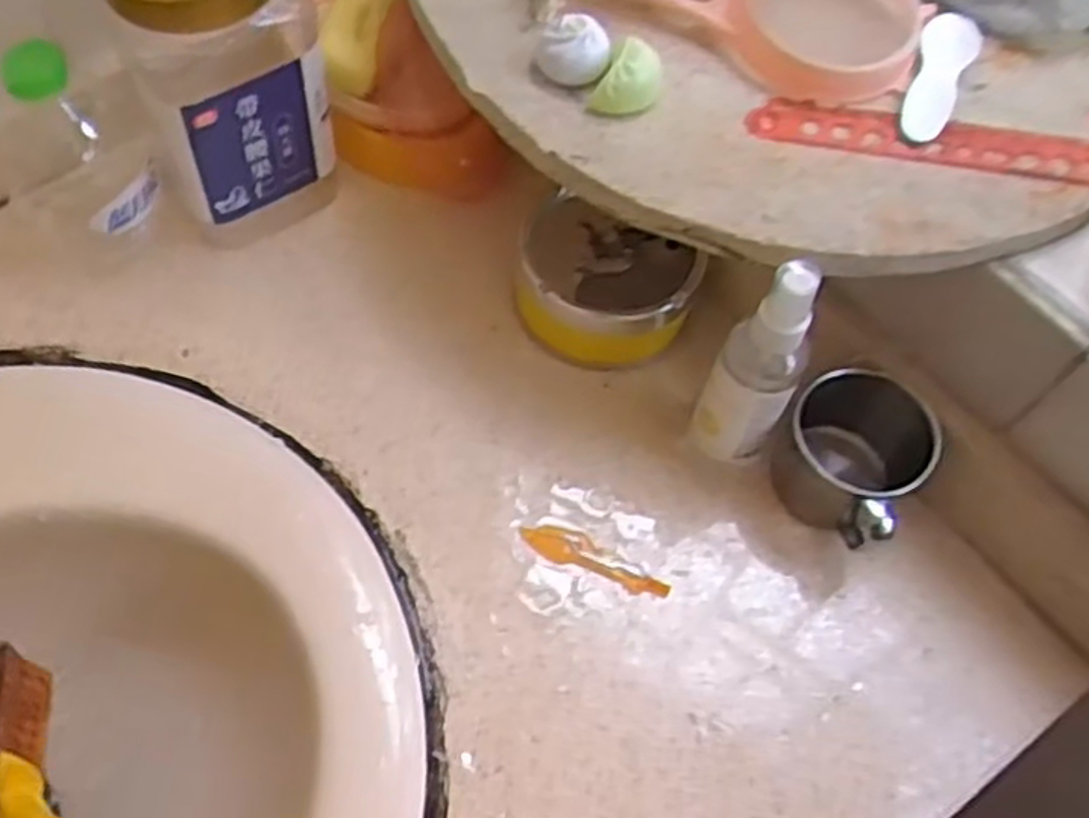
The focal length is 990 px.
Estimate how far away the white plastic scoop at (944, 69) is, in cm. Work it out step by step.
Edge pixels: (961, 15), (911, 143)
Physical size ≈ 6.3 cm
Apparent size = √((961 − 911)² + (143 − 15)²) = 137 px
Depth = focal length × physical size / apparent size = 990 × 6.3 / 137 = 45.5 cm
